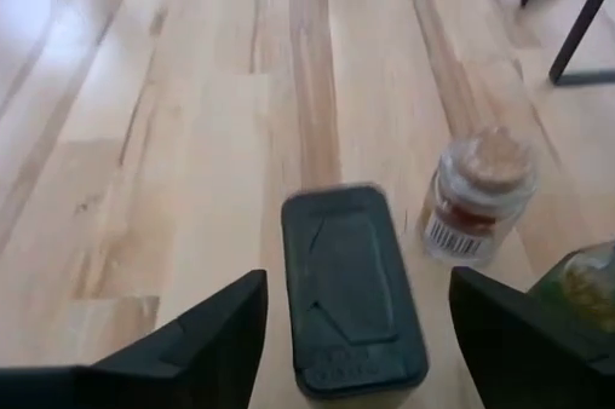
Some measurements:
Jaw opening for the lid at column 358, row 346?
Something like 30 millimetres.
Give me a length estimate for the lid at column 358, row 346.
I'd put the lid at column 358, row 346 at 55 millimetres.
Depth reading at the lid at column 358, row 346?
Around 92 millimetres.
